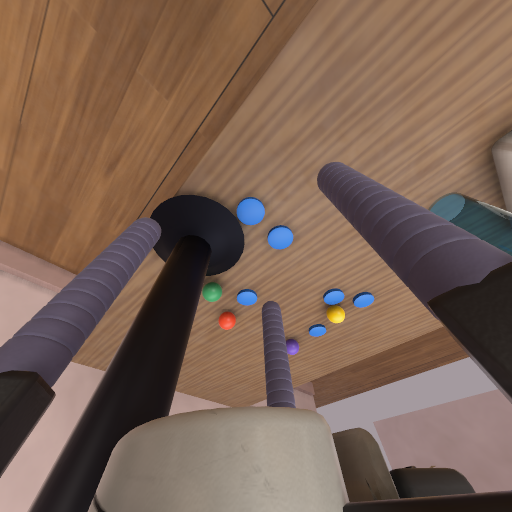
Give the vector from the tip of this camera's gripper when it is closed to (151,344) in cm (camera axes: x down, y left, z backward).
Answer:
(7.9, 7.9, -1.6)

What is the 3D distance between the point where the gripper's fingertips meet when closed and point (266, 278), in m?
0.265

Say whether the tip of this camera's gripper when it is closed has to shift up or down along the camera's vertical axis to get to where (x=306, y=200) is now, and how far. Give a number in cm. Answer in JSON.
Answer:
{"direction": "up", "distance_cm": 7.8}

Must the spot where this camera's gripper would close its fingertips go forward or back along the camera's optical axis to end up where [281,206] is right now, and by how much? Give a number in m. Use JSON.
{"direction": "forward", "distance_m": 0.168}

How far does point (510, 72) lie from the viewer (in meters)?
0.223

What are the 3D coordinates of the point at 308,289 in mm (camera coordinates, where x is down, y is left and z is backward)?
(72, -113, -421)

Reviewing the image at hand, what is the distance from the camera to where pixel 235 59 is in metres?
0.744

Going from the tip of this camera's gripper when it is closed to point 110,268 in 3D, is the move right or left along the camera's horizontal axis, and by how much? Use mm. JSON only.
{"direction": "left", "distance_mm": 58}

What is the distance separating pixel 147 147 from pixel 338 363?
1179 mm

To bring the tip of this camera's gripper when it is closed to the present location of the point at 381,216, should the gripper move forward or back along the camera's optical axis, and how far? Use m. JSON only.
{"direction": "back", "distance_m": 0.083}

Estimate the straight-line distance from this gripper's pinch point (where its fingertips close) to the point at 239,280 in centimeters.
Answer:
26.7

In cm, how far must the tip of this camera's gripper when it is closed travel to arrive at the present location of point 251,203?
16.9

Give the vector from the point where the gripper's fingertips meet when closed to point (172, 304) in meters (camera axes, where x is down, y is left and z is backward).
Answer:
(0.056, 0.077, -0.051)

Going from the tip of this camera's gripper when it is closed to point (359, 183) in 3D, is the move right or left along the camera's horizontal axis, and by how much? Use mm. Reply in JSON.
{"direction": "right", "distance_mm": 44}

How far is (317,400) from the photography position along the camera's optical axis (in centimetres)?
289.0

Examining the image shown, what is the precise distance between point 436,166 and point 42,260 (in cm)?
190.4

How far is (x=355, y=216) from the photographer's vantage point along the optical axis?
6.8cm

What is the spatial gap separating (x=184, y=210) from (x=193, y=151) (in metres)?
0.784

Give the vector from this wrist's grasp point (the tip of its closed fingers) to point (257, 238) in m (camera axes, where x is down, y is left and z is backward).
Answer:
(-0.022, -0.007, -0.201)

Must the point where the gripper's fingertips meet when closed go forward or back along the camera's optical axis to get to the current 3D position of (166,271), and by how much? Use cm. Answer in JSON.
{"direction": "forward", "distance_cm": 8.9}
